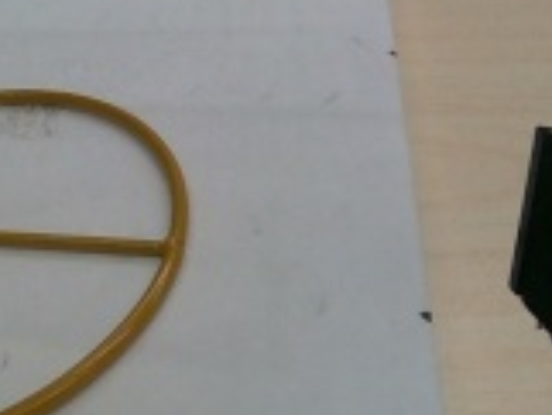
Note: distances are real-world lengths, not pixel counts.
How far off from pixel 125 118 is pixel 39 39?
92 millimetres

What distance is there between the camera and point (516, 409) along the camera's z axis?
0.632 ft

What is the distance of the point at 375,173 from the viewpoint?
23.8cm

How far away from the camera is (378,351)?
18.8 cm

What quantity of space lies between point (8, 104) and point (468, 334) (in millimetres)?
182

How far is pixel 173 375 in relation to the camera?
0.599 ft

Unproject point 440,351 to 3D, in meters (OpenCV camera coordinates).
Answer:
(0.041, 0.036, 0.206)

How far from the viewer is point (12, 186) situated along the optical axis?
0.781 ft

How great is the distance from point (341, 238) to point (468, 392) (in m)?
0.05

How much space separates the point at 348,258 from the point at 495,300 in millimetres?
42

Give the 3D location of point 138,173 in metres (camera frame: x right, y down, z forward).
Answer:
(-0.045, -0.011, 0.242)

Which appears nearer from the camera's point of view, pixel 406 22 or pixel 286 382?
pixel 286 382

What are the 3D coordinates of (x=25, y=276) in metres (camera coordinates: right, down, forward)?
(-0.072, 0.020, 0.208)

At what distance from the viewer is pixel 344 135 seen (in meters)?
0.25

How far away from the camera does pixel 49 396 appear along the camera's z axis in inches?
6.81

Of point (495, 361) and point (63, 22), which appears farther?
point (63, 22)

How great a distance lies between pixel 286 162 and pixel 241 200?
0.90 inches

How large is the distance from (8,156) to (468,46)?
196 millimetres

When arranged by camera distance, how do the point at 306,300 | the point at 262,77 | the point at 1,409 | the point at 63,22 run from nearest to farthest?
the point at 1,409 < the point at 306,300 < the point at 262,77 < the point at 63,22

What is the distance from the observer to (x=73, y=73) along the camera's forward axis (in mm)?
294

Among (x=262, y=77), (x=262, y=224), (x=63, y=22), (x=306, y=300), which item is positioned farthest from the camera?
(x=63, y=22)

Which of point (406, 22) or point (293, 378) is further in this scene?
point (406, 22)

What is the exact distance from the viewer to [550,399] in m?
0.20
